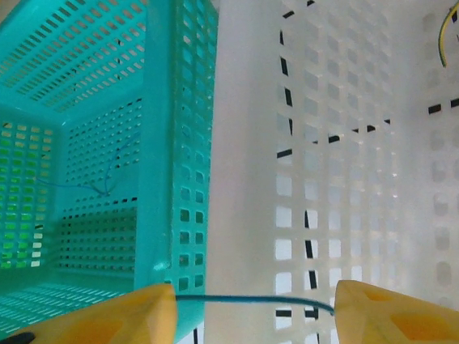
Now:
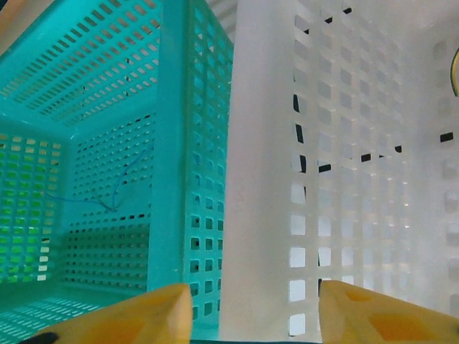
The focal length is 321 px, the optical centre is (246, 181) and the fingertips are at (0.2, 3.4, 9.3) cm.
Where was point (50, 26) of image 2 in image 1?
[37, 4]
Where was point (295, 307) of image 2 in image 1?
[281, 265]
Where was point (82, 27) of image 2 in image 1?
[70, 5]
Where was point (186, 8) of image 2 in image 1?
out of view
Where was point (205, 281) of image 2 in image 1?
[195, 253]
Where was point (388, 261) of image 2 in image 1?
[376, 228]
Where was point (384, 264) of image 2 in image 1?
[372, 231]
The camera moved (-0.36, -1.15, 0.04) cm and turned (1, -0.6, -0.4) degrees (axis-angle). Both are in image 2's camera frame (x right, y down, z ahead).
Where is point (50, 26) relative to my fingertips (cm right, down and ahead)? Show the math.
Match in image 1: (37, 4)
Lens distortion: small
Corrected for the turn = (37, 4) rotated by (-1, 0.6, 0.4) degrees = (45, 11)
Parallax in y = 11 - 26 = -15 px
Pixels from centre = 11 - 181 = -170 px
Depth = (focal length * move down - pixels from centre * move ahead) / parallax = (321 * (-1.15) - (-170) * 0.04) / (-15) = (-369.15 - (-6.8)) / (-15) = -362.35 / (-15) = 24.2 cm
Right of the camera ≈ -15.0 cm
Down from the camera ≈ -11.8 cm
From the fingertips = (right, down, depth) - fingertips = (-15.0, -11.8, 24.2) - (0.2, 3.4, 9.3) = (-15.2, -15.2, 14.9) cm
Is that point where the fingertips would close? no
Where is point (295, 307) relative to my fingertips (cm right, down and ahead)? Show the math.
Match in image 1: (281, 265)
Lens distortion: small
Corrected for the turn = (281, 265) rotated by (-1, 0.6, 0.4) degrees = (284, 271)
Parallax in y = 271 - 307 = -36 px
Pixels from centre = 271 - 181 = 90 px
Depth = (focal length * move down - pixels from centre * move ahead) / parallax = (321 * (-1.15) - 90 * 0.04) / (-36) = (-369.15 - 3.6) / (-36) = -372.75 / (-36) = 10.4 cm
Right of the camera = (x - centre x) * depth / focal length = (295 - 246) * 10.4 / 321 = 1.6 cm
Down from the camera = (y - centre y) * depth / focal length = (307 - 181) * 10.4 / 321 = 4.1 cm
From the fingertips = (right, down, depth) - fingertips = (1.6, 4.1, 10.4) - (0.2, 3.4, 9.3) = (1.4, 0.7, 1.1) cm
Is that point where the fingertips would close? maybe
